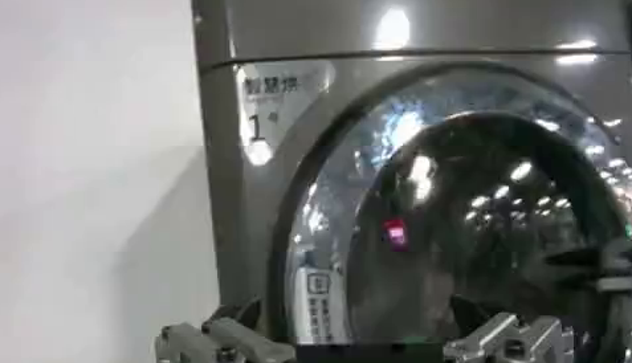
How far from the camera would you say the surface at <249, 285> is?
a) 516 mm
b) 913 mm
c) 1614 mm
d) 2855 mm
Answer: a
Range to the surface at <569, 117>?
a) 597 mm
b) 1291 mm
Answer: a
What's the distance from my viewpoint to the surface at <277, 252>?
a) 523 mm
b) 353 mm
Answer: a
